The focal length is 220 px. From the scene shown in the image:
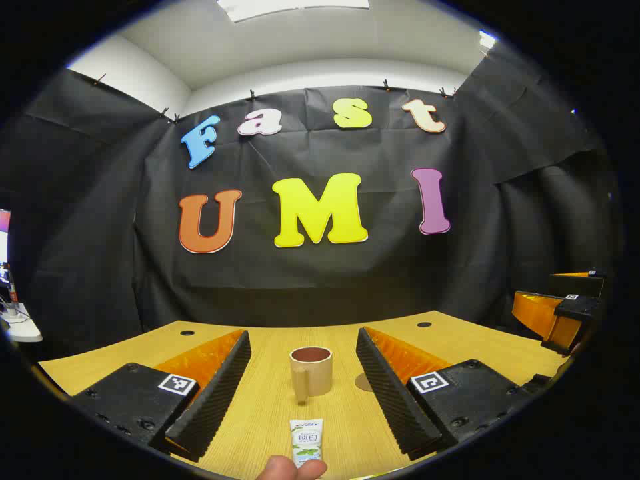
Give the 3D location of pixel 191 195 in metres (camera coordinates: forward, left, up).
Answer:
(0.785, 0.551, 0.223)

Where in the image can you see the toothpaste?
(307, 440)

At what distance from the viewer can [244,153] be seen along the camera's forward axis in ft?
2.693

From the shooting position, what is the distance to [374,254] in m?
0.764

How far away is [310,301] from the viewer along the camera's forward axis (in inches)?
29.20

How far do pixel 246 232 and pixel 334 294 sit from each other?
41.8 cm

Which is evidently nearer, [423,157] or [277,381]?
[277,381]

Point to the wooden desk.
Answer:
(275, 413)

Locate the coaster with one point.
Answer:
[363, 382]

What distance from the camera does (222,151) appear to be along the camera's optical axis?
0.816m

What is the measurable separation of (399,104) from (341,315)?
3.872 ft

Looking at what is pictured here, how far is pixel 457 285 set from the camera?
0.656 metres

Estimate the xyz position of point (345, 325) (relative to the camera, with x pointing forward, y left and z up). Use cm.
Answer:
(68.7, -9.1, -33.8)

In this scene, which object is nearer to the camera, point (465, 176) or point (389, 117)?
point (465, 176)

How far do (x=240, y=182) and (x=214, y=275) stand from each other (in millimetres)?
435

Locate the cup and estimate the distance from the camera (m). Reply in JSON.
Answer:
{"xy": [311, 371], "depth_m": 0.274}

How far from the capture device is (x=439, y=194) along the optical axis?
734mm

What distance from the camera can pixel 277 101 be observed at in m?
0.839

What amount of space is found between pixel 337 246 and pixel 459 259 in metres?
0.469

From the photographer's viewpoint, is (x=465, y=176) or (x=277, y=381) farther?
(x=465, y=176)

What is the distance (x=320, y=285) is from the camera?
74.8cm
